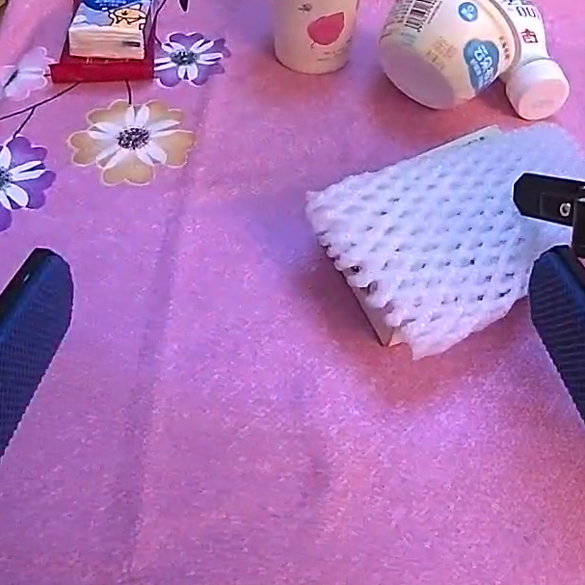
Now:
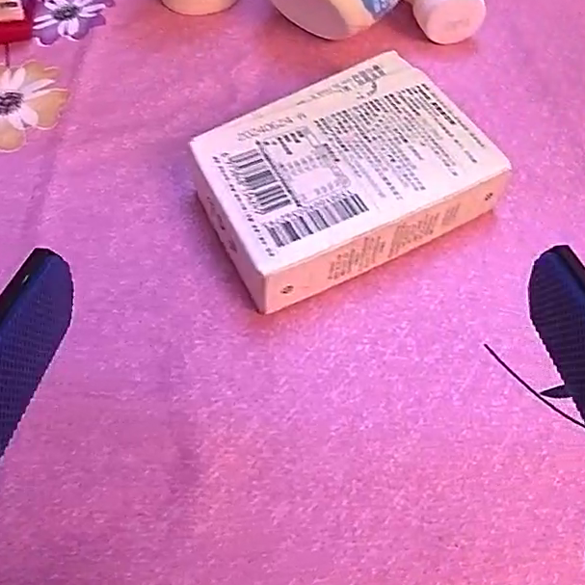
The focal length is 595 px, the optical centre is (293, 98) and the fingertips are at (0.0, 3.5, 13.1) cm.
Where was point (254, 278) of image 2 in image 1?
[377, 315]
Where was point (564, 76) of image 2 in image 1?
out of view
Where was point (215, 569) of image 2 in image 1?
[340, 563]
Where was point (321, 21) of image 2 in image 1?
[431, 93]
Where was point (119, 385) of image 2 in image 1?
[256, 402]
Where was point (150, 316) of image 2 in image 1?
[284, 344]
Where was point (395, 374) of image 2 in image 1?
[493, 401]
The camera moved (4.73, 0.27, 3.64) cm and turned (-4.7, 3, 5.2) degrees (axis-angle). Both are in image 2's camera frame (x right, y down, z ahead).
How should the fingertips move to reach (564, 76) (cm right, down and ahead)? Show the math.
Match in image 1: out of view, so can't triangulate
Depth by eye ≈ 33.4 cm
Right of the camera ≈ 16.4 cm
Down from the camera ≈ -1.4 cm
Offset = (right, down, depth) - fingertips = (16.4, -1.4, 33.4) - (0.0, 3.5, 13.1) = (16.4, -4.9, 20.3) cm
Would closing now pinch that exact spot? no
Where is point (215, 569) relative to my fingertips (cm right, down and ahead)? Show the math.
Match in image 1: (340, 563)
Lens distortion: too large to triangulate
Depth by eye ≈ 14.4 cm
Right of the camera ≈ -2.5 cm
Down from the camera ≈ 15.0 cm
Offset = (right, down, depth) - fingertips = (-2.5, 15.0, 14.4) - (0.0, 3.5, 13.1) = (-2.5, 11.5, 1.3) cm
Would closing now pinch that exact spot? no
